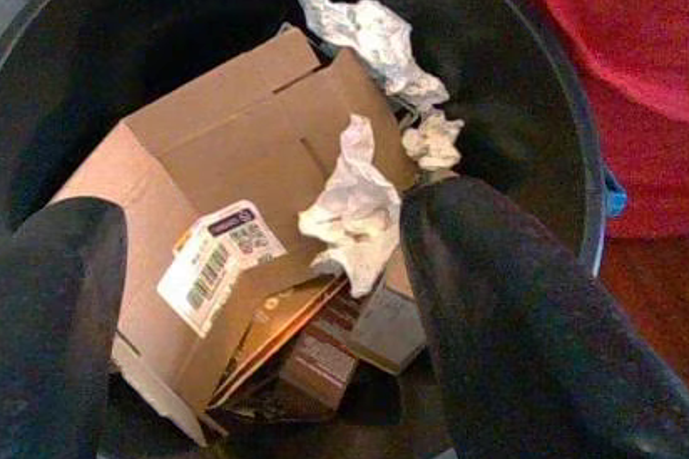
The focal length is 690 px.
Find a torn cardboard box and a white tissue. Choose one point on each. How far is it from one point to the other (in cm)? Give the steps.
Torn cardboard box: at (250, 133), depth ~ 43.7 cm
White tissue: at (365, 25), depth ~ 41.9 cm
Offset across the image ~ 9.6 cm
Depth offset = 43.7 - 41.9 = 1.8 cm
Distance = sqrt(offset across the image**2 + depth offset**2) = sqrt(9.6**2 + 1.8**2) = 9.8 cm
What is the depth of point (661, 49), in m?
0.31
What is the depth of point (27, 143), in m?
0.38
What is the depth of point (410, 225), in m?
0.10
